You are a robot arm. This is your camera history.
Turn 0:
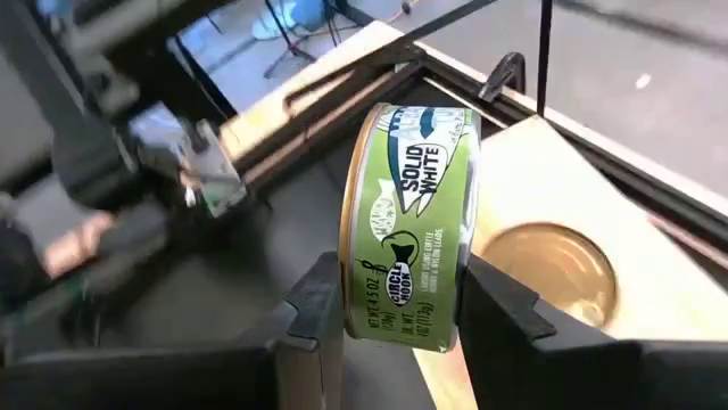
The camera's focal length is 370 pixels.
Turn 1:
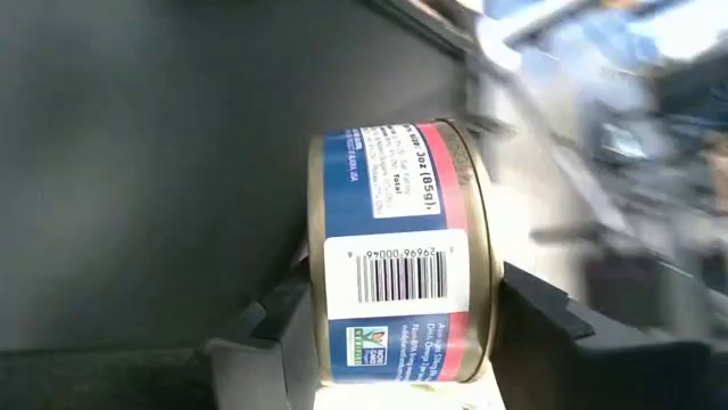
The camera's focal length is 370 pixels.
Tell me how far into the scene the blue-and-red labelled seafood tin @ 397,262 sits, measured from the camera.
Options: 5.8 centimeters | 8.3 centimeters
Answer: 8.3 centimeters
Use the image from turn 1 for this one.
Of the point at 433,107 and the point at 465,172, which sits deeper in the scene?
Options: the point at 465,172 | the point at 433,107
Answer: the point at 433,107
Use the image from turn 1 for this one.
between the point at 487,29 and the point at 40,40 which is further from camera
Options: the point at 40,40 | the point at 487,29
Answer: the point at 487,29
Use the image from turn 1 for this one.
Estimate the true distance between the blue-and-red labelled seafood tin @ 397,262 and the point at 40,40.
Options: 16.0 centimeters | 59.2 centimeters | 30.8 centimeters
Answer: 30.8 centimeters
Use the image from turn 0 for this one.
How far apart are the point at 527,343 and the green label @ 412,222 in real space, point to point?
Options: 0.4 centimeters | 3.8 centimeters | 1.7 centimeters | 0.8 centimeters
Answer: 3.8 centimeters
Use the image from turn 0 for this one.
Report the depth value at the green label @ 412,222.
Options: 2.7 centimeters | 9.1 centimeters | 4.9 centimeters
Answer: 9.1 centimeters
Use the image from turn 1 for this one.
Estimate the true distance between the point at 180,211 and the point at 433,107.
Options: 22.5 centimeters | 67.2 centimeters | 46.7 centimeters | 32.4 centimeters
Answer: 32.4 centimeters
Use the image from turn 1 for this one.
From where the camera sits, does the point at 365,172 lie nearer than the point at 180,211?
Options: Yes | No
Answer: Yes
